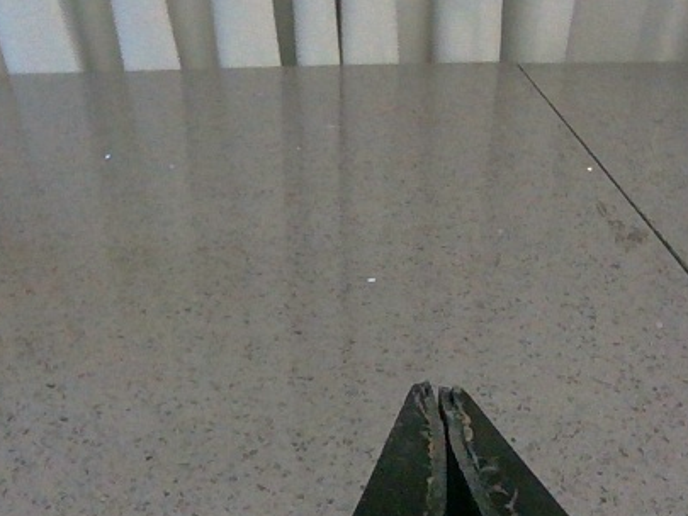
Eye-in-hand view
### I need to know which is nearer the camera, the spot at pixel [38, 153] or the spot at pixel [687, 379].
the spot at pixel [687, 379]

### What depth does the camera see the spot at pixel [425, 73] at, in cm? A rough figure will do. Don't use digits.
sixty-eight centimetres

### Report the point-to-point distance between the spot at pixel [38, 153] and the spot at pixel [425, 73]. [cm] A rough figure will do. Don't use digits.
thirty-seven centimetres

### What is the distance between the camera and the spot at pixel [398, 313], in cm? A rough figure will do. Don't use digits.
thirty-three centimetres

